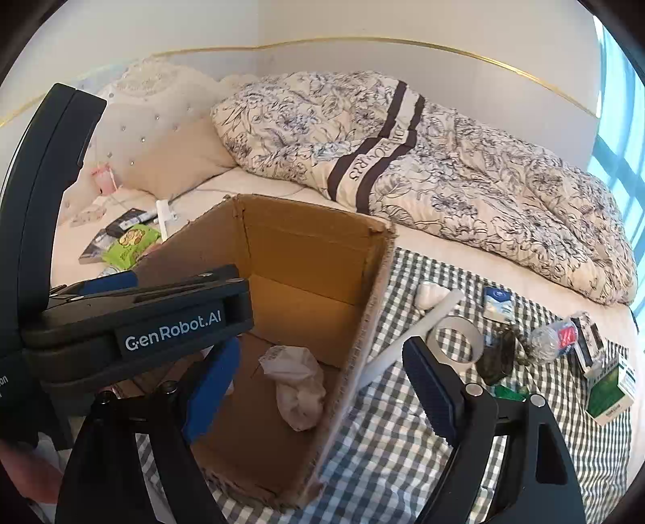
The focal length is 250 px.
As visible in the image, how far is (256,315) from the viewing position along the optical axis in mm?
327

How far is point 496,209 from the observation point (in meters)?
0.446

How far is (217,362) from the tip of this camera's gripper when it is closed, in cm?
6.1

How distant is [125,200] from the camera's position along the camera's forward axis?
24.04 inches

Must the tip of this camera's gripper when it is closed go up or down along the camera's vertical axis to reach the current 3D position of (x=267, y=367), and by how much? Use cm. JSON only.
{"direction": "down", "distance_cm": 6.4}

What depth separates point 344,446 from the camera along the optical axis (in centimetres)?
20.8

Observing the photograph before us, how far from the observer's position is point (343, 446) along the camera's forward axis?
0.208m

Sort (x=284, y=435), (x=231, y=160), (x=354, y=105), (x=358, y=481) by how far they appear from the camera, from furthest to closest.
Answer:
(x=231, y=160), (x=354, y=105), (x=284, y=435), (x=358, y=481)

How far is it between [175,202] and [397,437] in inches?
28.52

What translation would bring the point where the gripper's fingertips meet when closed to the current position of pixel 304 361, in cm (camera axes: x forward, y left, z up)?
(11.4, 1.9, -5.7)

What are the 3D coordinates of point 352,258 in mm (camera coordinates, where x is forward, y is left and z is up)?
(290, -36, 14)

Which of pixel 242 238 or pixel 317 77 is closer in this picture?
pixel 242 238

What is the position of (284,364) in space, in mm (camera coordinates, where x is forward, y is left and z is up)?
(239, 39, -95)

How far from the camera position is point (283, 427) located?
21.8 cm

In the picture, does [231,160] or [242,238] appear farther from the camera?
[231,160]

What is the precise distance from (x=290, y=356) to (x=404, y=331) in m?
0.162

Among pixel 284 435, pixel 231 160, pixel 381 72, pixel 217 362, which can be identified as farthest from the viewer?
pixel 381 72

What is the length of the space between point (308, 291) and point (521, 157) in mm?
777

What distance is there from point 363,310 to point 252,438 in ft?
0.706

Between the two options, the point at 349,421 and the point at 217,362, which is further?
the point at 349,421

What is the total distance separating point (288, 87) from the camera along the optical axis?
0.692 metres

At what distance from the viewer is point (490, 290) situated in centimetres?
35.2

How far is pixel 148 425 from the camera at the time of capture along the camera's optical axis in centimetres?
5.0

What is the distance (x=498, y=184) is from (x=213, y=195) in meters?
0.819

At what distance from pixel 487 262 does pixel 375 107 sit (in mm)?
582

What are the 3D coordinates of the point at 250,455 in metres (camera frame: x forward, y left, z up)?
(0.193, 0.072, -0.187)

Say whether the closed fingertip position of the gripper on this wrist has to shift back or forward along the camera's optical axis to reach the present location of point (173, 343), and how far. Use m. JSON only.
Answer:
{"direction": "back", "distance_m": 0.070}
